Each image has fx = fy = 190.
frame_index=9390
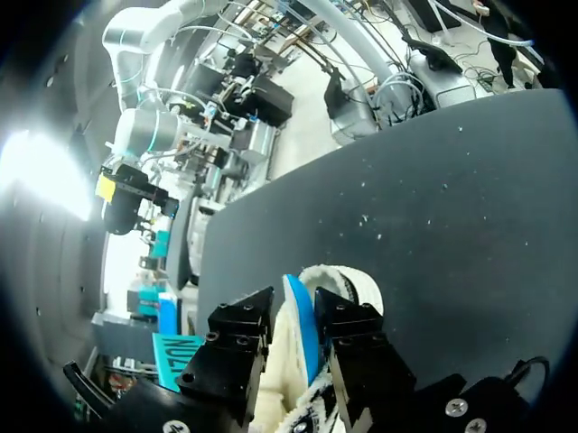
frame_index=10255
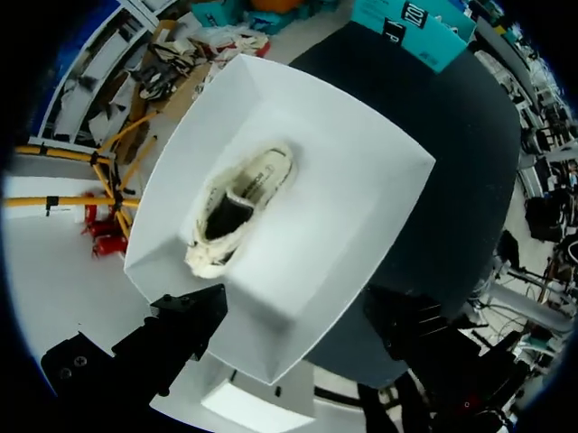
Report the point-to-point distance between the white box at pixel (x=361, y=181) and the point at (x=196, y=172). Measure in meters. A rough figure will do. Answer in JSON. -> {"result_m": 0.3}
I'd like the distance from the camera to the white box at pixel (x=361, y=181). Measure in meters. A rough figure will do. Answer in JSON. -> {"result_m": 0.3}
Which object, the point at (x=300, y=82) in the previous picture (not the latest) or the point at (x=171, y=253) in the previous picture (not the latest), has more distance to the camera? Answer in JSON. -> {"result": "point at (x=300, y=82) in the previous picture (not the latest)"}
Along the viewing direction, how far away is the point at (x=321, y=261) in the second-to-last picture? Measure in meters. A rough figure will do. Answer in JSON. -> {"result_m": 0.2}
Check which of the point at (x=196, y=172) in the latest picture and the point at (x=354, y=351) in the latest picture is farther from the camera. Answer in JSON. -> {"result": "point at (x=354, y=351) in the latest picture"}
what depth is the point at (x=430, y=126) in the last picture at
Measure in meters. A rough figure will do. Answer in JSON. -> {"result_m": 0.3}
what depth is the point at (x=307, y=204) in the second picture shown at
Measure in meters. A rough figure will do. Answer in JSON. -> {"result_m": 0.3}
